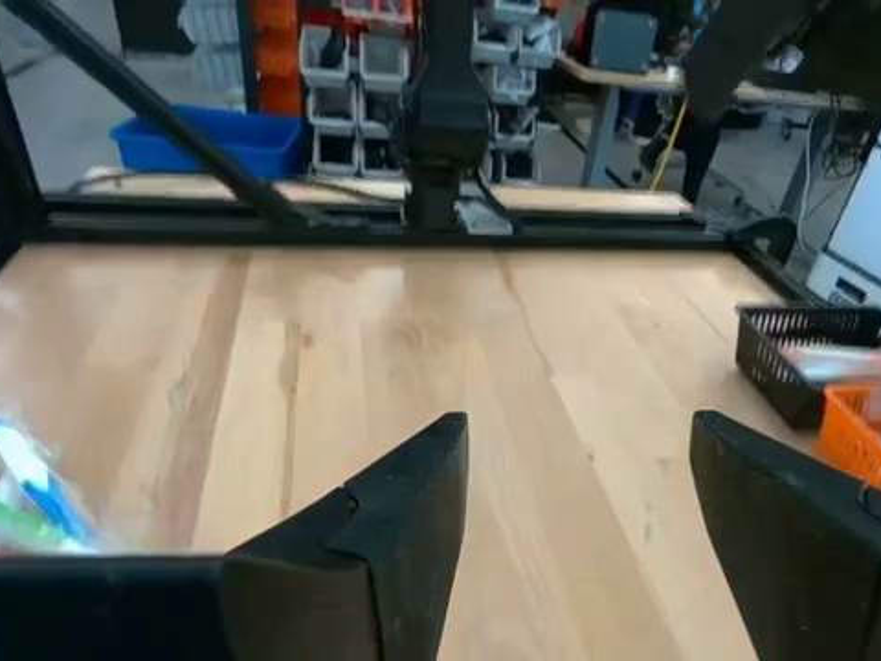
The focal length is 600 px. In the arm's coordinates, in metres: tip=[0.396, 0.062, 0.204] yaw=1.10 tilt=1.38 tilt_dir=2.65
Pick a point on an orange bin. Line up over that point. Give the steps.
Orange bin: pixel (863, 441)
Spot straight below the gripper: below the picture
Error right in the picture: about 0.225 m
Error up in the picture: about 0.202 m
Picture right, in the arm's axes = (cos(yaw), sin(yaw)) = (cos(1.10), sin(1.10)) = (0.454, 0.891)
Picture up, in the arm's axes = (-sin(yaw), cos(yaw)) = (-0.891, 0.454)
Move = error right * picture right + error up * picture up = 0.225 * (0.454, 0.891) + 0.202 * (-0.891, 0.454) = (-0.078, 0.292) m
Target = tip + move = (0.396, 0.062) + (-0.078, 0.292) = (0.318, 0.354) m
Distance to move = sqrt((-0.078)^2 + 0.292^2) = 0.302 m
Lined up before the move (within 0.02 m)? 0.302 >= 0.02, so no
